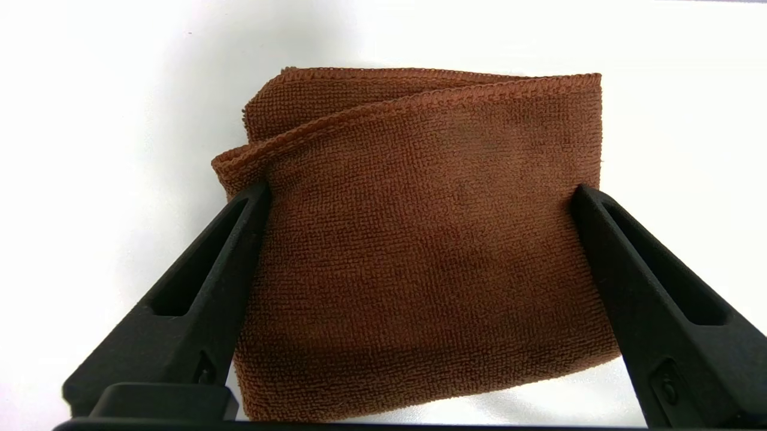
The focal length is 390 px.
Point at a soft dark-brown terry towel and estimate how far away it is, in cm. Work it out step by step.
Location: (424, 303)
Edges: (403, 69), (424, 401)
Span in the image = sqrt((424 - 403)^2 + (401 - 69)^2) = 333 px
Actual span: about 9.2 cm
Distance from the camera = focal length * actual span / span in the image = 390 * 9.2 / 333 = 10.8 cm
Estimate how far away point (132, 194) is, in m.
0.142
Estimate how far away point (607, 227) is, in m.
0.096
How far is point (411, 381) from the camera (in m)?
0.101
